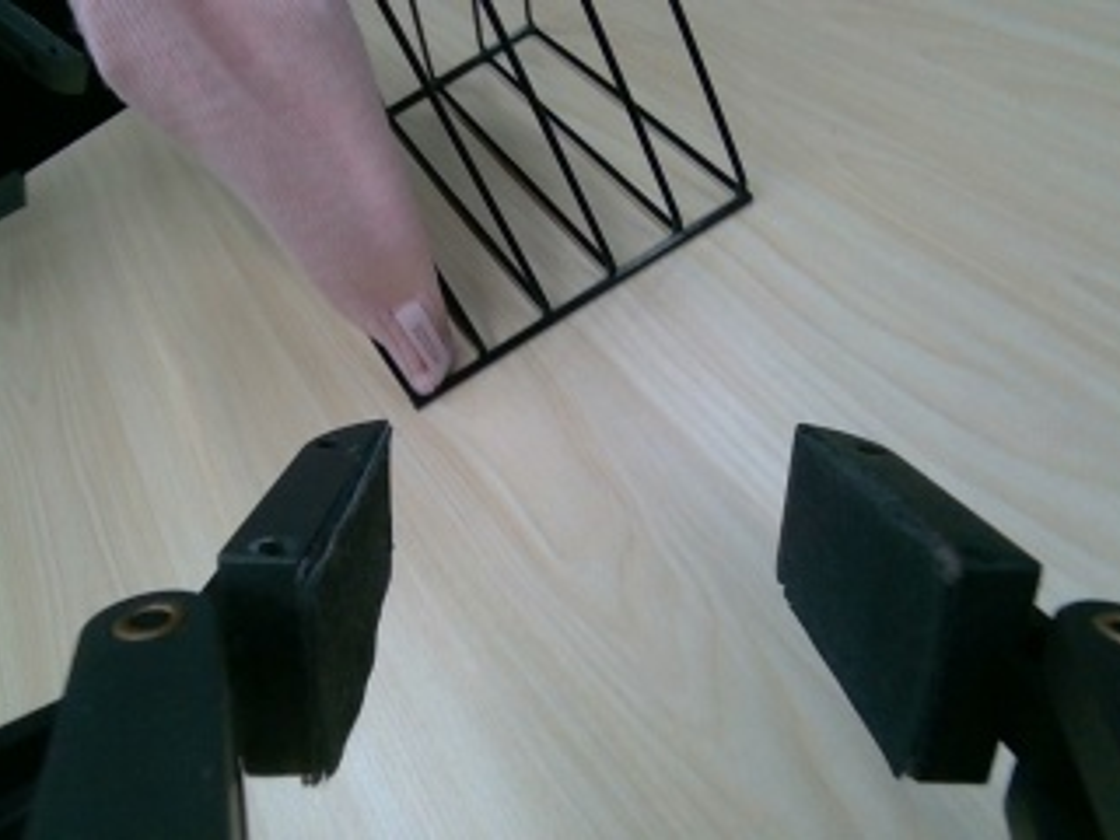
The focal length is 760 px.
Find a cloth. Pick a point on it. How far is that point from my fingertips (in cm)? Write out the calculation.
Where the fingertips would meet: pixel (573, 464), depth ≈ 11.2 cm
Cloth: pixel (299, 141), depth ≈ 22.5 cm
Forward = object depth − fingertip depth = 22.5 − 11.2 = 11.3 cm
Right of the fingertips ≈ -7.2 cm
Down from the fingertips ≈ -8.9 cm
Straight-line distance = √(forward² + right² + down²) = √(11.3² + (-7.2)² + (-8.9)²) = 16.1 cm
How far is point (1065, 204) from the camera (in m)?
0.267
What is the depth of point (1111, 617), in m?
0.066
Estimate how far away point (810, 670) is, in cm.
21.4
